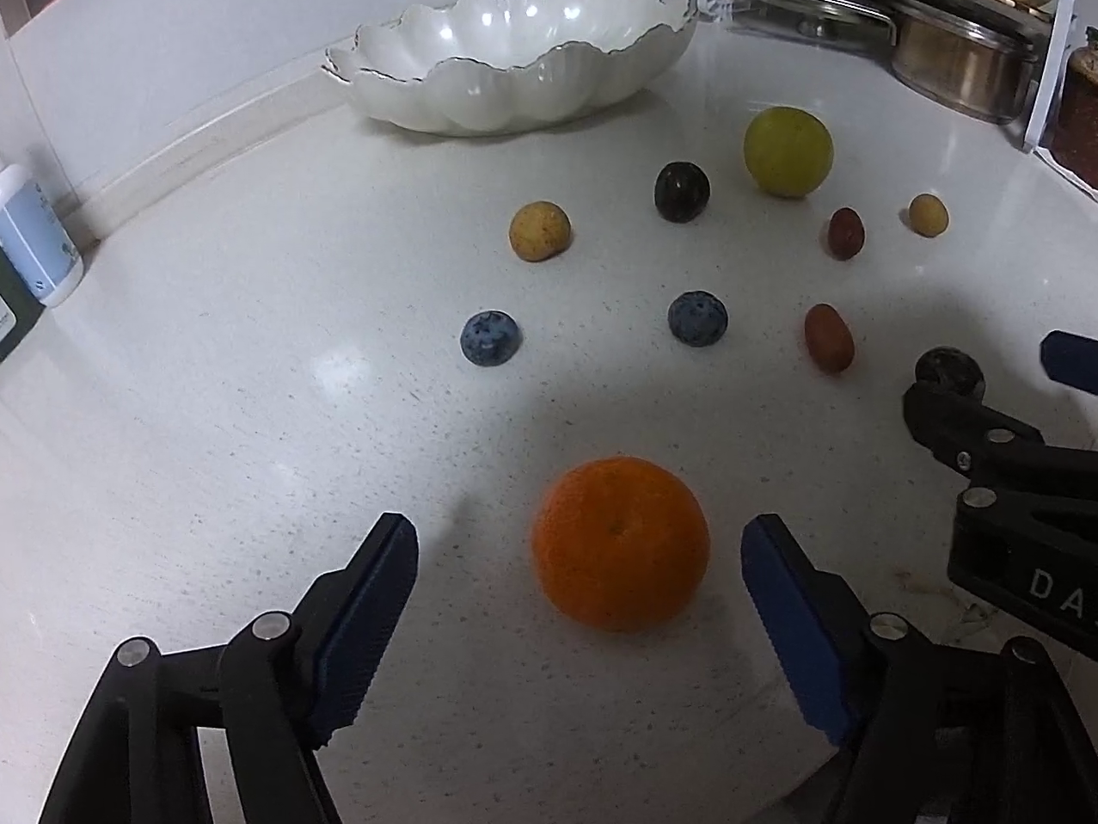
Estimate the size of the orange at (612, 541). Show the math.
True size ≈ 4.3 cm
Endpoints: (540, 510), (701, 579)
Apparent size = √((701 − 540)² + (579 − 510)²) = 175 px
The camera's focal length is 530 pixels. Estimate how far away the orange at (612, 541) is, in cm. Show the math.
Depth = focal length × true size / apparent size = 530 × 4.3 / 175 = 13.0 cm
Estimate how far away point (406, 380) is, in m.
0.20
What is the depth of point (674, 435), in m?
0.17
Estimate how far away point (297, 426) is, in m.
0.19
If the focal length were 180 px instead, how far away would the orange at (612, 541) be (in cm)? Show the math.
Depth = focal length × true size / apparent size = 180 × 4.3 / 175 = 4.4 cm
